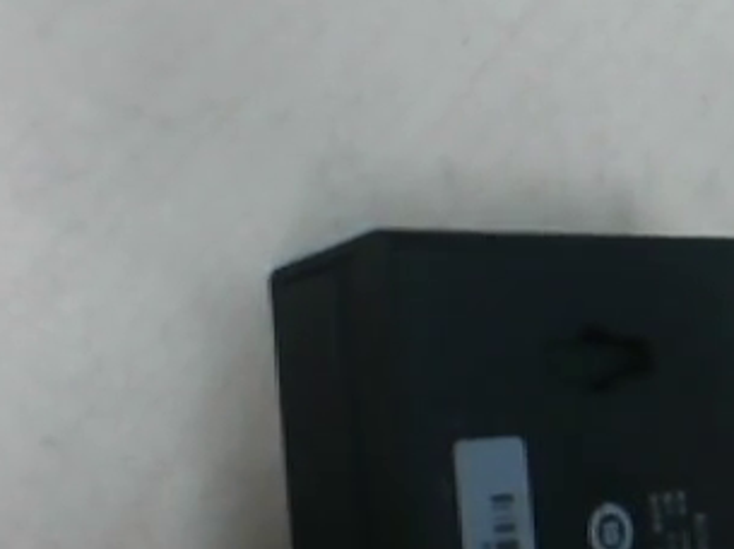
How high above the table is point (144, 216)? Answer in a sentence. Measured up from the table, point (144, 216) is at 0mm.
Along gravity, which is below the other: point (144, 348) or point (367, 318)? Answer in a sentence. Of point (144, 348) and point (367, 318), point (144, 348) is lower.
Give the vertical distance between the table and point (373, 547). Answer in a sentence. Point (373, 547) is 21mm above the table.
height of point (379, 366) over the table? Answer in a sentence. Relative to the table, the height of point (379, 366) is 25mm.
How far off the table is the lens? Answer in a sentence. The camera is 118mm above the table.
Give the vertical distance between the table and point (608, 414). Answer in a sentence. Point (608, 414) is 28mm above the table.
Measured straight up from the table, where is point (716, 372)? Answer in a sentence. Point (716, 372) is 27mm above the table.
